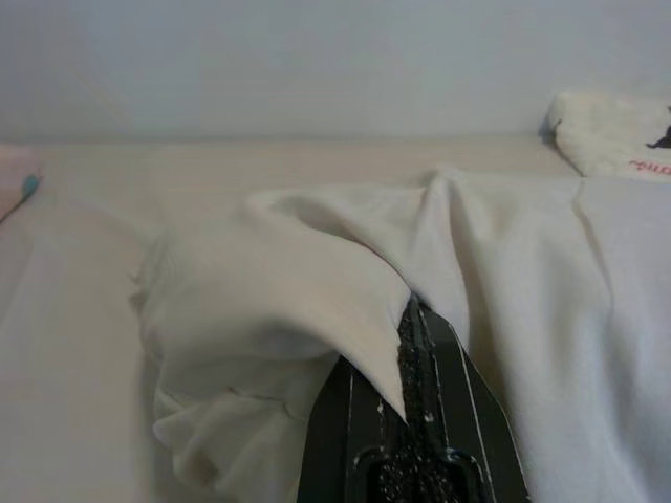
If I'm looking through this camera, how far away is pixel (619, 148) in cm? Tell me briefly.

Roughly 79 cm from the viewpoint.

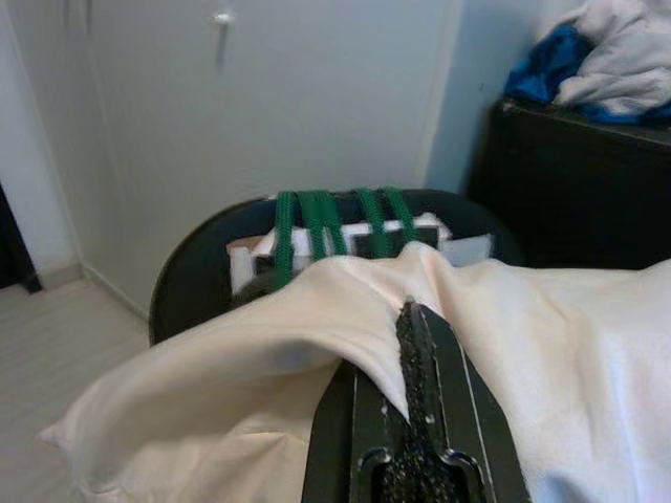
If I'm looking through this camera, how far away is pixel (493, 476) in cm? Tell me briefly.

Roughly 6 cm from the viewpoint.

